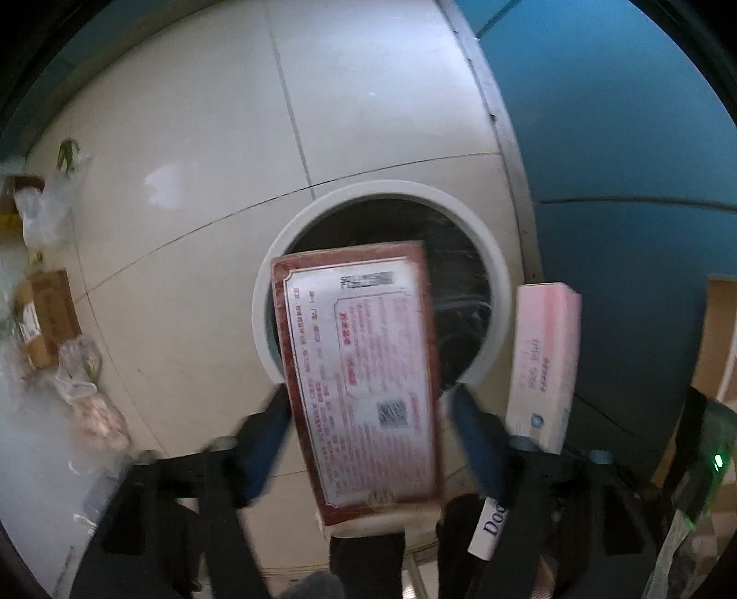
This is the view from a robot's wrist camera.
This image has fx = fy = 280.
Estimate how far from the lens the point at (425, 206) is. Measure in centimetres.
24.4
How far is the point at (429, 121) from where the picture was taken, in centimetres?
43.2
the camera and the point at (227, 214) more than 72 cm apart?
Nope
